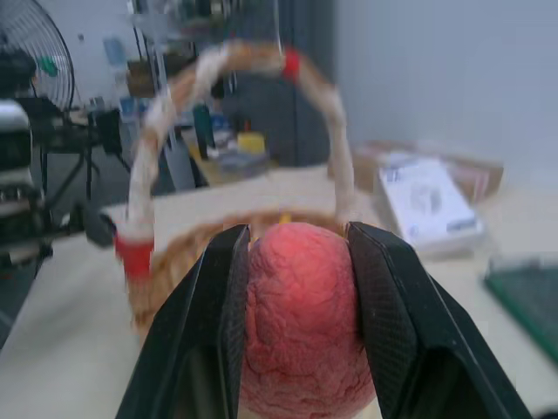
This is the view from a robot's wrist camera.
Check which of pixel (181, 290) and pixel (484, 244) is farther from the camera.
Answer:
pixel (484, 244)
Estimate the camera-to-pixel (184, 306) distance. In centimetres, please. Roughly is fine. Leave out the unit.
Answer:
6
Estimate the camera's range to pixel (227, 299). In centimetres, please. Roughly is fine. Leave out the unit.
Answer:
6
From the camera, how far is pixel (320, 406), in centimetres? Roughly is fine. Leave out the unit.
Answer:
8
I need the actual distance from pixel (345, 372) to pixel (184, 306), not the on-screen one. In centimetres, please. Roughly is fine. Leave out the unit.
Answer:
4
